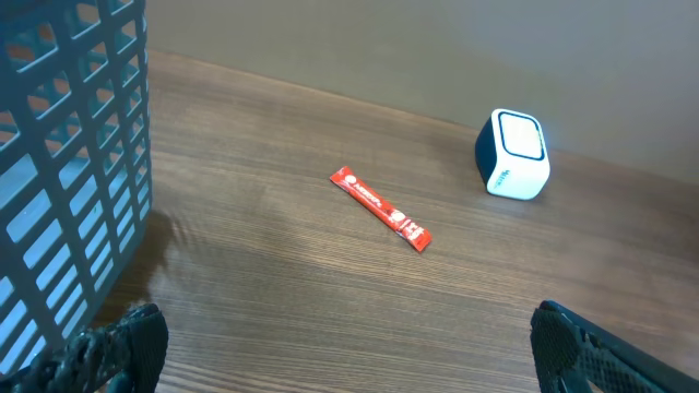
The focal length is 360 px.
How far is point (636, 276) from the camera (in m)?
0.491
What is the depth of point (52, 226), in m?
0.202
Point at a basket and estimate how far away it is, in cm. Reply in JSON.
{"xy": [55, 67], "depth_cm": 15.7}
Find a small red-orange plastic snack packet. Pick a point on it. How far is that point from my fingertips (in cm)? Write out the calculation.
Where the fingertips would meet: at (347, 322), depth ≈ 9.5 cm
Small red-orange plastic snack packet: at (347, 181), depth ≈ 47.7 cm
Ahead = object depth - fingertip depth = 47.7 - 9.5 = 38.2 cm
Right of the fingertips ≈ -0.3 cm
Down from the fingertips ≈ -5.4 cm
Total distance = sqrt(ahead^2 + right^2 + down^2) = sqrt(38.2^2 + (-0.3)^2 + (-5.4)^2) = 38.6 cm
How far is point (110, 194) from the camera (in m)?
0.259
